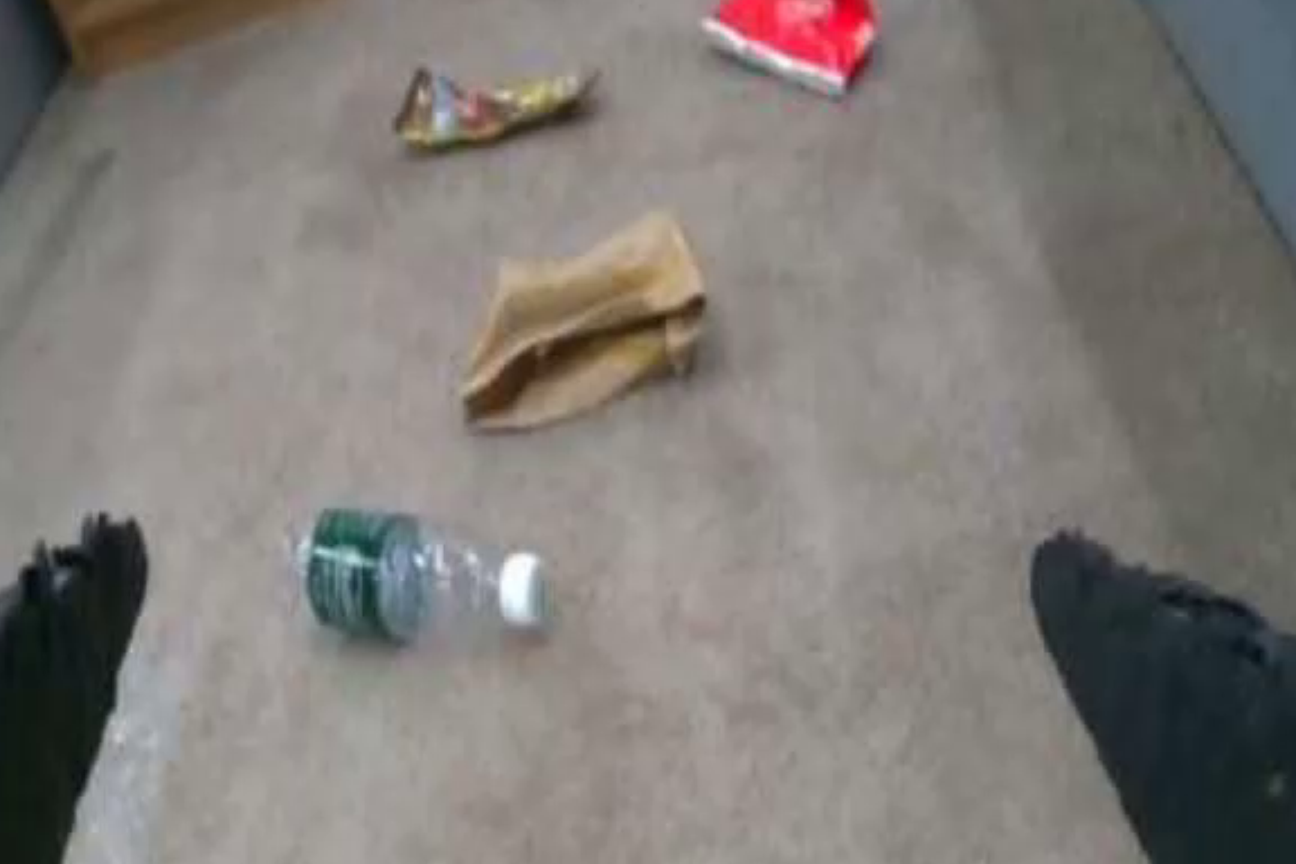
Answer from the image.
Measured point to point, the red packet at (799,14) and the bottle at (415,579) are 56 cm apart.
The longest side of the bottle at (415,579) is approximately 16 cm.
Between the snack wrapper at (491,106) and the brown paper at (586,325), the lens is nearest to the brown paper.
